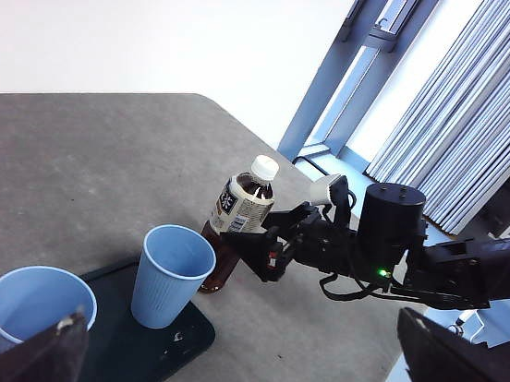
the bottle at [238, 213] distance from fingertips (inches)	15.6
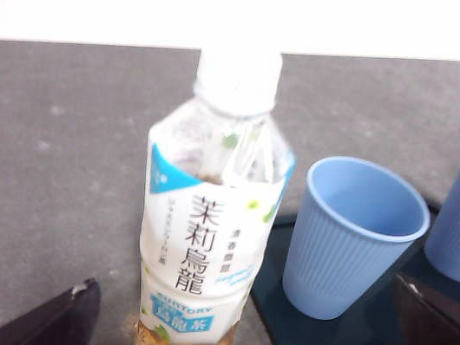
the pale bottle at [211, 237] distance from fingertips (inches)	1.8
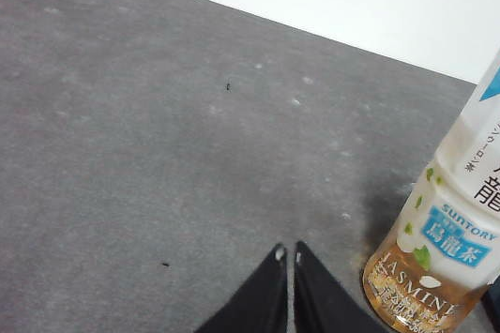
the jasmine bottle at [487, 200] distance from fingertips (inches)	4.9
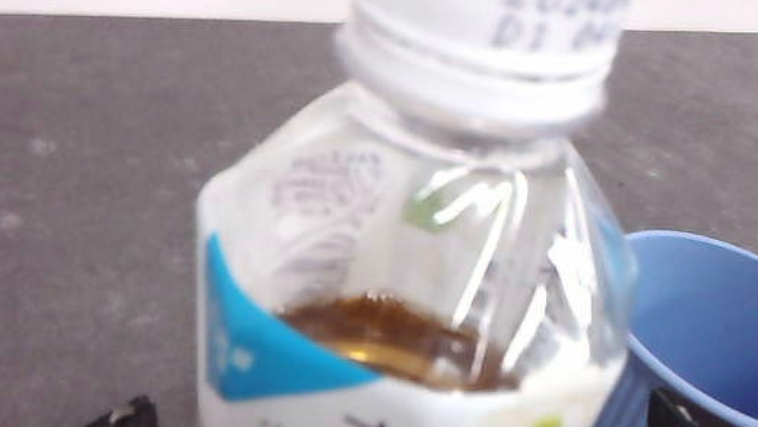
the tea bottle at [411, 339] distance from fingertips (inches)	1.5
